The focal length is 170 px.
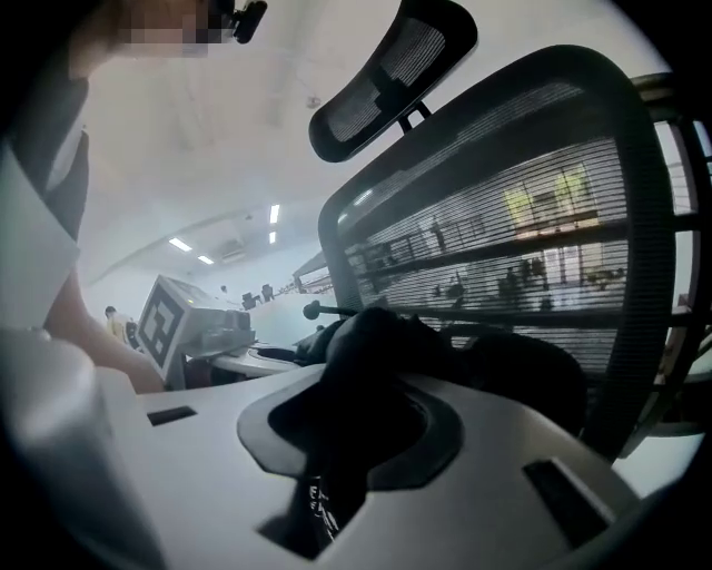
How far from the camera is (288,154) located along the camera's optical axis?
2498 millimetres

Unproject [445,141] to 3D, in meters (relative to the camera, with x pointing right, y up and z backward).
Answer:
(0.125, 0.197, -0.178)

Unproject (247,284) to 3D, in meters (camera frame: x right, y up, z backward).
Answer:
(-4.517, -0.072, -6.324)

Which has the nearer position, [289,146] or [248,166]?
[248,166]

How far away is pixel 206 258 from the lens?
4.981m

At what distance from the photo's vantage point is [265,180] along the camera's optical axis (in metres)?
2.384

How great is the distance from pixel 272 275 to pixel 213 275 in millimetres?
2442

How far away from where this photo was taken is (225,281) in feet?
19.004

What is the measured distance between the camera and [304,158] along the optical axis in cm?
267.0

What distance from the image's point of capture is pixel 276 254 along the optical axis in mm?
6911

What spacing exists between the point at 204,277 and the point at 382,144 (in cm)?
760.6

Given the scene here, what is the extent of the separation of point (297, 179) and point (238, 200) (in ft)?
3.595

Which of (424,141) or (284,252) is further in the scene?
(284,252)

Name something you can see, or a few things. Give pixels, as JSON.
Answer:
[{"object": "bag", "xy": [377, 344]}]

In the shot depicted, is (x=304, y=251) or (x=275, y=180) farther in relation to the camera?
(x=304, y=251)

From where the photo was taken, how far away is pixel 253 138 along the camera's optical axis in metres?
2.066

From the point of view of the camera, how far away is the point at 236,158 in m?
2.031

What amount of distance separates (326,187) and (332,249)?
125.88 inches
